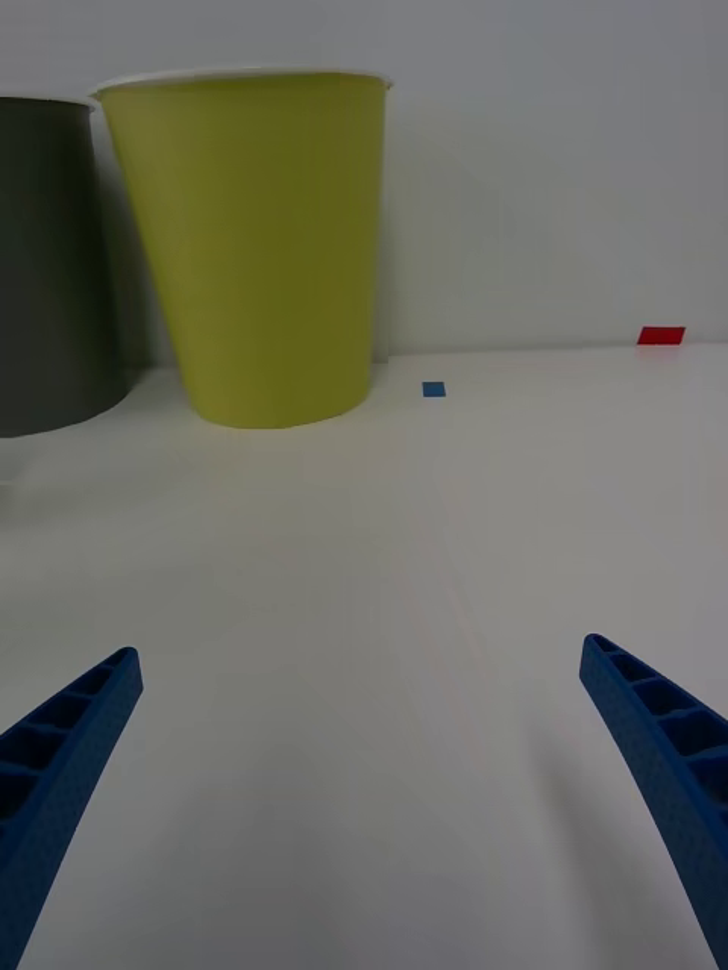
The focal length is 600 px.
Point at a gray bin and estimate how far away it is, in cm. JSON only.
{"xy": [59, 349], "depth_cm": 46.3}
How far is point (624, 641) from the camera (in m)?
0.248
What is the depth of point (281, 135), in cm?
35.7
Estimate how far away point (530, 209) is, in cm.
54.6
